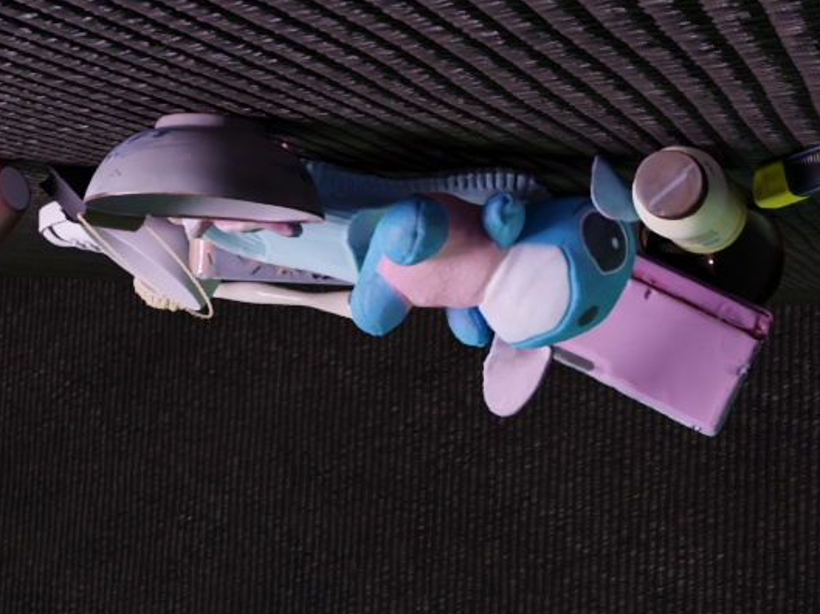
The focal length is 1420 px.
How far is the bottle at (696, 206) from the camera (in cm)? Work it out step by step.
Edge pixels: (633, 203), (746, 203)
Physical span ≈ 7.1 cm
Apparent span = 746 - 633 = 113 px
Depth = focal length × physical span / apparent span = 1420 × 7.1 / 113 = 89.2 cm
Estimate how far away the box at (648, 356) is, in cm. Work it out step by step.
Edge pixels: (558, 343), (721, 426)
Physical span ≈ 14.7 cm
Apparent span = √((721 - 558)² + (426 - 343)²) = 183 px
Depth = focal length × physical span / apparent span = 1420 × 14.7 / 183 = 114.1 cm
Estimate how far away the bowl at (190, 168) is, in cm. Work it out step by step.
Edge pixels: (86, 191), (322, 204)
Physical span ≈ 14.3 cm
Apparent span = √((322 - 86)² + (204 - 191)²) = 236 px
Depth = focal length × physical span / apparent span = 1420 × 14.3 / 236 = 86.0 cm
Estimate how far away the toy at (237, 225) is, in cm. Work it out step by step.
Edge pixels: (190, 239), (316, 189)
Physical span ≈ 9.2 cm
Apparent span = √((316 - 190)² + (239 - 189)²) = 136 px
Depth = focal length × physical span / apparent span = 1420 × 9.2 / 136 = 96.1 cm
